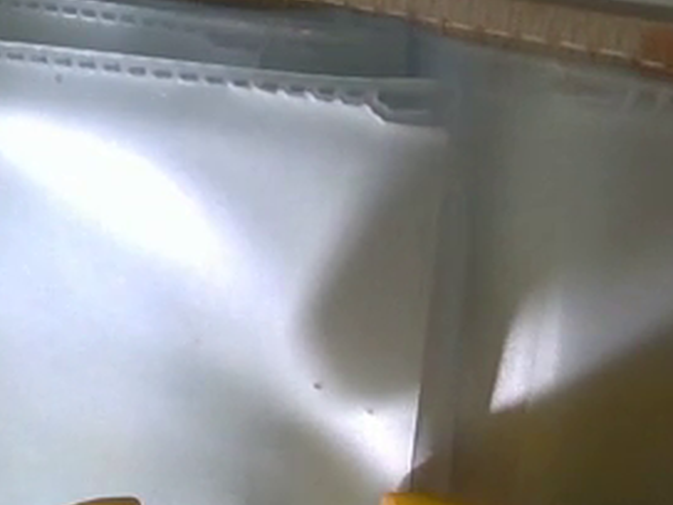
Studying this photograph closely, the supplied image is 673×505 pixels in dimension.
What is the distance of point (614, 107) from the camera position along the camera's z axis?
7.7 cm

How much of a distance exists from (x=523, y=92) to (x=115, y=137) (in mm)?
41

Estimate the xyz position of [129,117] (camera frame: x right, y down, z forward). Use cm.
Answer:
(-2.1, -1.3, 9.4)

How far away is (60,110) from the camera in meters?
0.10

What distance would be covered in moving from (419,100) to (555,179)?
0.01 m

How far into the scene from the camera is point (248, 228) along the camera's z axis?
0.09 metres

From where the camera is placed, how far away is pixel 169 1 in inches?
3.52

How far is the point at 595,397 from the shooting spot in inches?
3.46

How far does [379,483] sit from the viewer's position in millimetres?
102

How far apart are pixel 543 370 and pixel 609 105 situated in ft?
0.08

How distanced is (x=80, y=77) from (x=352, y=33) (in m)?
0.03

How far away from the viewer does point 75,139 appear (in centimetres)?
9.8

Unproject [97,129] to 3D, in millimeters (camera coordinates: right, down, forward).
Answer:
(-24, -13, 97)

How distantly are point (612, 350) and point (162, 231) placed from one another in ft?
0.15

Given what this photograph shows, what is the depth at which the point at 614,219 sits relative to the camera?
0.08 m

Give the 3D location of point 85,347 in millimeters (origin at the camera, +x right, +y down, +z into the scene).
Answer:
(-29, 11, 111)

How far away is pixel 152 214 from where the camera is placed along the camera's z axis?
0.10 m
